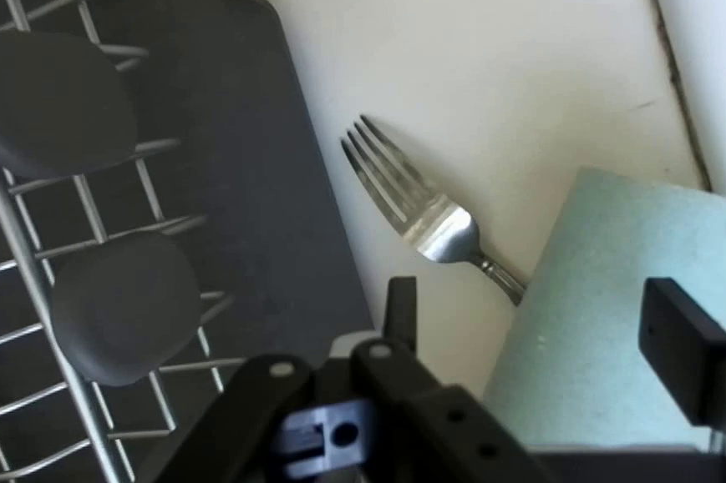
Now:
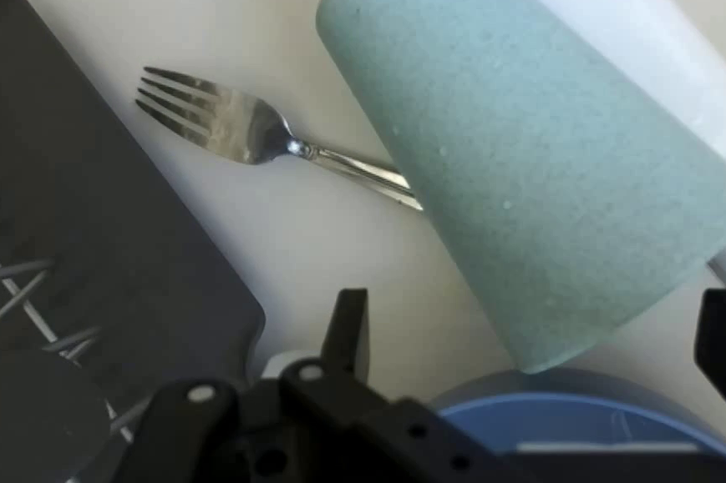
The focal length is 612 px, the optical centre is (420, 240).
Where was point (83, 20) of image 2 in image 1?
[316, 41]
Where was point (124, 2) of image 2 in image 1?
[362, 43]
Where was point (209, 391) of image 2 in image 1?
on the gripper
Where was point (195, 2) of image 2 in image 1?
[432, 76]
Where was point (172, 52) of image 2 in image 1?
[389, 109]
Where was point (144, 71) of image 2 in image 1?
[359, 118]
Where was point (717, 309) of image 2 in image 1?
on the gripper
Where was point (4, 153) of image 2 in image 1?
[202, 142]
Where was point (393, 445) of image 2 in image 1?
on the gripper
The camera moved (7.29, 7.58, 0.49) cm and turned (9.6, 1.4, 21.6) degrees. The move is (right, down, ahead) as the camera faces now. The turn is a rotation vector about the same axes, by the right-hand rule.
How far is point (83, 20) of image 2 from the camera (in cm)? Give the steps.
Match in image 1: (316, 41)
Lens distortion: small
Without the rotation = (316, 41) rotated by (-9.6, -1.4, -21.6) degrees = (259, 199)
Shift in y = 199 − 20 = 179 px
Pixels from centre = 199 − 240 = -41 px
Depth = (focal length × move down − pixels from centre × move ahead) ÷ shift = (612 × 7.58 − (-41) × 0.49) ÷ 179 = (4638.96 − (-20.09)) ÷ 179 = 4659.05 ÷ 179 = 26.0 cm
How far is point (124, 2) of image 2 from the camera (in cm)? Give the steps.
Match in image 1: (362, 43)
Lens distortion: small
Without the rotation = (362, 43) rotated by (-9.6, -1.4, -21.6) degrees = (302, 185)
Shift in y = 185 − 2 = 183 px
Pixels from centre = 185 − 240 = -55 px
Depth = (focal length × move down − pixels from centre × move ahead) ÷ shift = (612 × 7.58 − (-55) × 0.49) ÷ 183 = (4638.96 − (-26.95)) ÷ 183 = 4665.91 ÷ 183 = 25.5 cm
